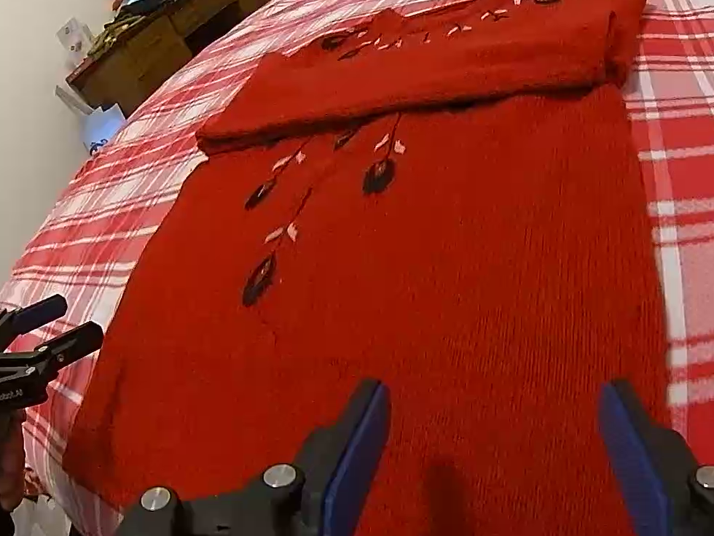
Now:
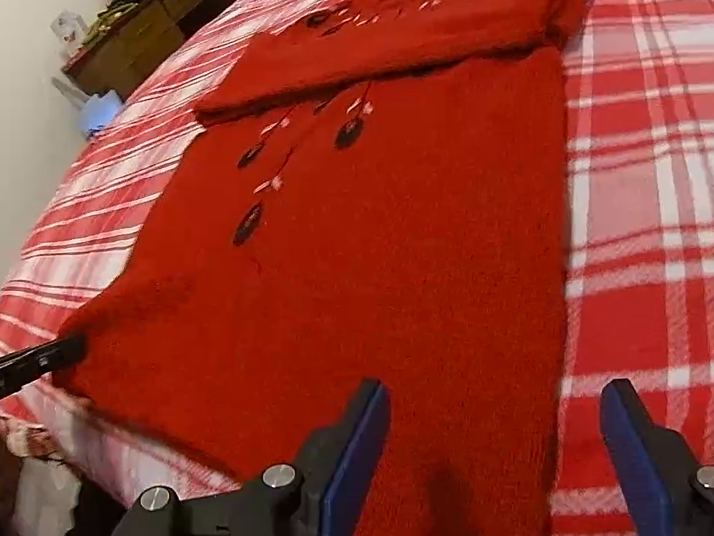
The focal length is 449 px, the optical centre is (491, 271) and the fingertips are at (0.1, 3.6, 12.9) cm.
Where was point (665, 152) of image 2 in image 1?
out of view
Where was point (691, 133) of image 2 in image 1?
out of view
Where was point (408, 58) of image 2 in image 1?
[440, 91]
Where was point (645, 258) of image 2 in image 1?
out of view
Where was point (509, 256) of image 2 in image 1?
[579, 335]
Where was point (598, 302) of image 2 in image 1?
[707, 412]
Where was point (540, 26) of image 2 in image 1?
[599, 61]
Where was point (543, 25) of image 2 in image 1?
[602, 61]
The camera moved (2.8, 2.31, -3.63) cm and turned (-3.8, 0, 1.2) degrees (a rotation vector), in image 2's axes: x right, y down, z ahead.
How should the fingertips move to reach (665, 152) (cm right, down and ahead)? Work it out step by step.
Same point in image 1: out of view, so can't triangulate
Estimated depth ≈ 19.2 cm
Right of the camera ≈ 8.1 cm
Down from the camera ≈ -5.5 cm
From the fingertips = (right, down, depth) − fingertips = (8.1, -5.5, 19.2) − (0.1, 3.6, 12.9) = (8.0, -9.1, 6.3) cm
Between the fingers? no
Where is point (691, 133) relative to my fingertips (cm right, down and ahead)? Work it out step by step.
Same point in image 1: out of view, so can't triangulate
Estimated depth ≈ 19.4 cm
Right of the camera ≈ 9.7 cm
Down from the camera ≈ -6.6 cm
From the fingertips = (right, down, depth) − fingertips = (9.7, -6.6, 19.4) − (0.1, 3.6, 12.9) = (9.6, -10.2, 6.5) cm
Between the fingers? no
